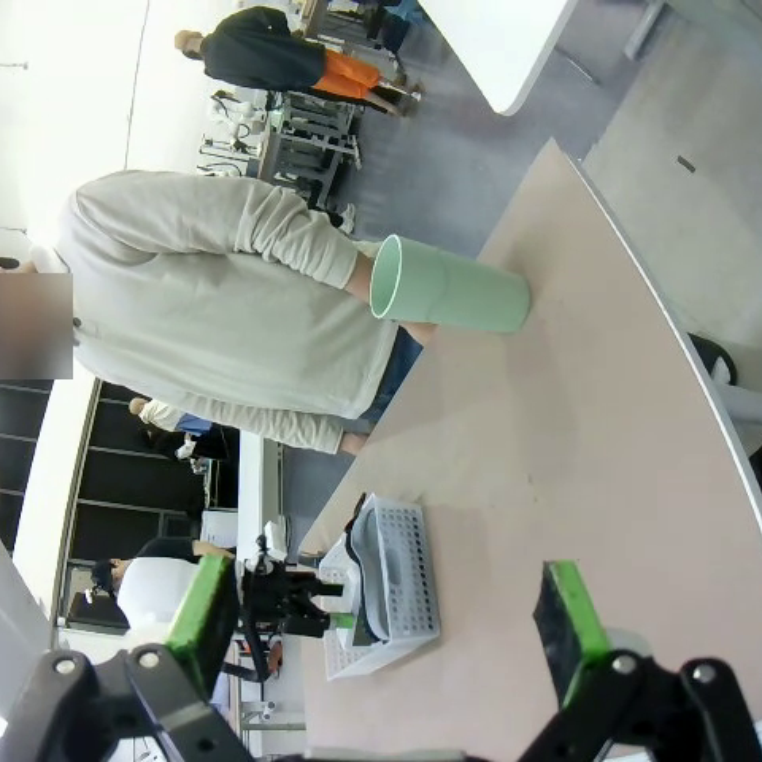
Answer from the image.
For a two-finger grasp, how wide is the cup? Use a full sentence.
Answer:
The physical width of the cup comes out to 7.2 cm.
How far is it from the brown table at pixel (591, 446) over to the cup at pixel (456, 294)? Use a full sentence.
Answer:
Measured point to point, the brown table and the cup are 20.1 cm apart.
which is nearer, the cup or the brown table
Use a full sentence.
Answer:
Looking at the cup and the brown table, the camera sits closer to the brown table.
